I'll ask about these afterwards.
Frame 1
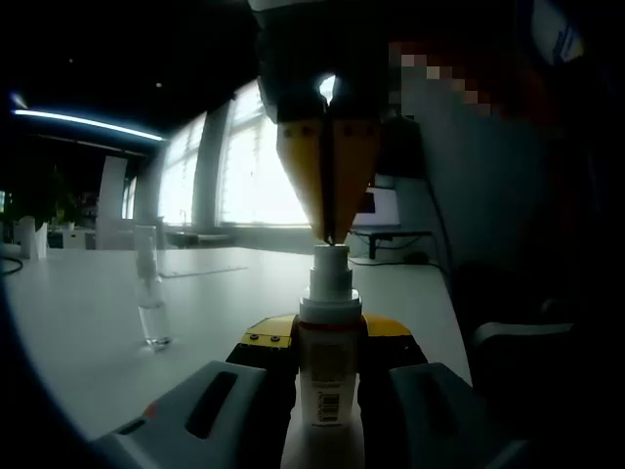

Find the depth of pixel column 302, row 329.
Roughly 3.4 in from the viewpoint.
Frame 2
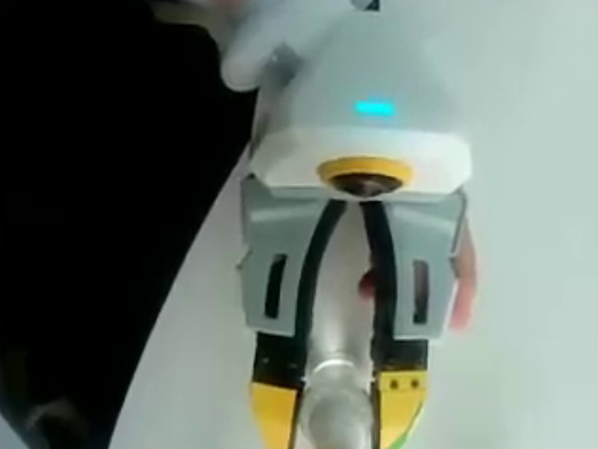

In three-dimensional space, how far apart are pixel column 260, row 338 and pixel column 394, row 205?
About 3.1 in.
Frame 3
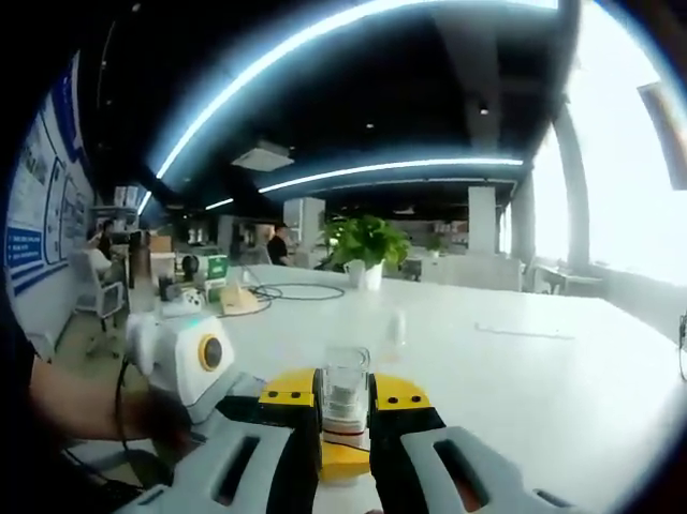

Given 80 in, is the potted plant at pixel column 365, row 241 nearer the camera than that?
yes
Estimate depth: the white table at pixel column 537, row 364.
Depth: 11.4 in.
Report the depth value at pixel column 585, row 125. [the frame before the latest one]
Approximately 8.9 in.
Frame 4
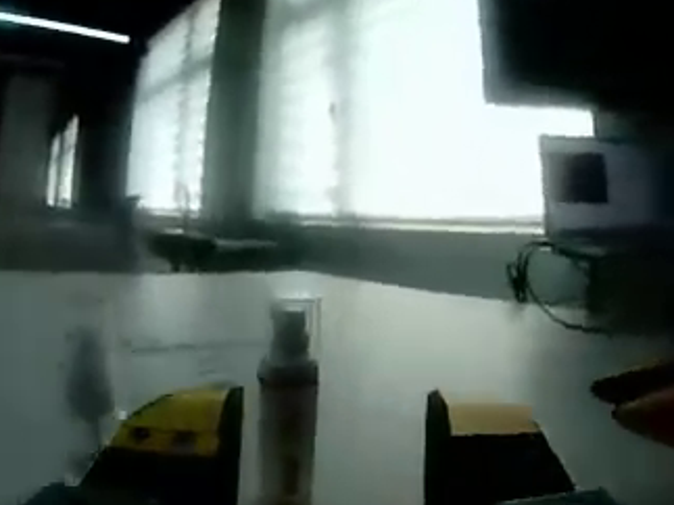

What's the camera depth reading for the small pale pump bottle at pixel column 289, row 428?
About 8.0 in from the camera.
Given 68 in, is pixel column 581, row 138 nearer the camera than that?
yes
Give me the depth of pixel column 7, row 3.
It's about 95.5 in away.
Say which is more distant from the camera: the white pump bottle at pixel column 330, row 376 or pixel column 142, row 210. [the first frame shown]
Pixel column 142, row 210 is more distant.
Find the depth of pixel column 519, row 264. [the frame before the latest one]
The camera is 39.8 in from pixel column 519, row 264.
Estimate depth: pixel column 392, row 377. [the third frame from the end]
Maybe 6.1 in.
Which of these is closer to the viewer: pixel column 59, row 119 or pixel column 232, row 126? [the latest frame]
Looks like pixel column 232, row 126.
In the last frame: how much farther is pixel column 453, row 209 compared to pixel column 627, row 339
About 39.2 in.
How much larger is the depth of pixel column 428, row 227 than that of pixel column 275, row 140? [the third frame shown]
81.5 in farther.
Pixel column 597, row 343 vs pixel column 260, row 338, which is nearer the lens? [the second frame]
Looks like pixel column 260, row 338.
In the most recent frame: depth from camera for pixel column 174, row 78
About 129.1 in.
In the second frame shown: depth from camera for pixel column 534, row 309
About 8.4 in.
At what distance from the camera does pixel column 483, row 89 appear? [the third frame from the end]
It's 9.3 in away.
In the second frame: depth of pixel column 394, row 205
6.3 in.
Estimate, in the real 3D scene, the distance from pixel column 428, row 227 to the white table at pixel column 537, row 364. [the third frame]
Approximately 208.5 in.
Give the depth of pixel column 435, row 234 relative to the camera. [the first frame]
42.1 in, roughly.
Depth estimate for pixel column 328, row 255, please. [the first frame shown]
Around 3.6 in.
